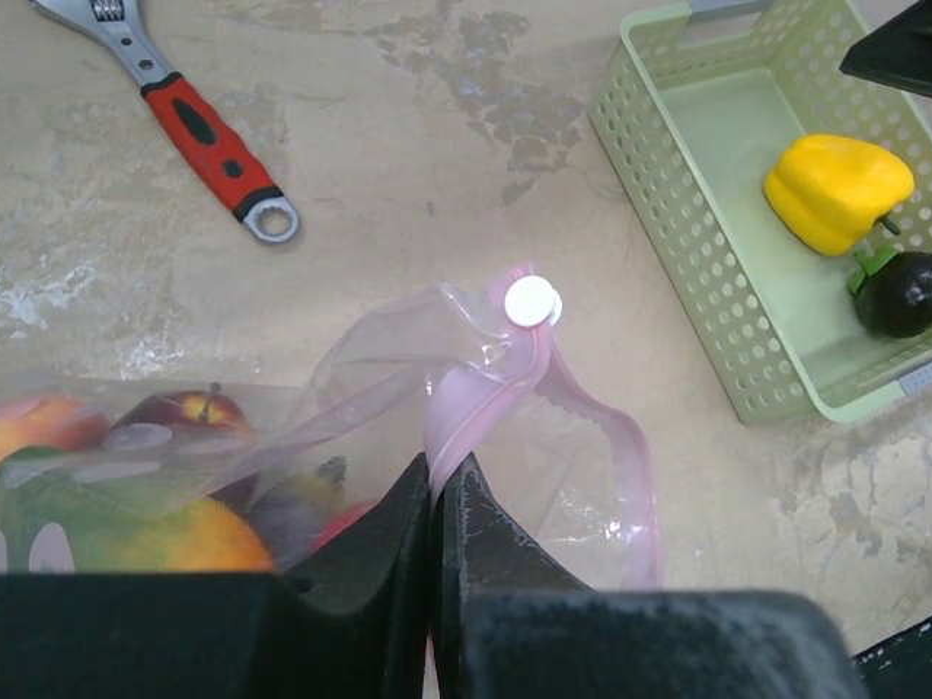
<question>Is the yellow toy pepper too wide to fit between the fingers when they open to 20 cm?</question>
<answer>No.</answer>
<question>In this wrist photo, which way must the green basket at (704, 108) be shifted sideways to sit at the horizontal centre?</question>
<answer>Left.</answer>
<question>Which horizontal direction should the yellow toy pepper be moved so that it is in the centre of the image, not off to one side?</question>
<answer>Left.</answer>
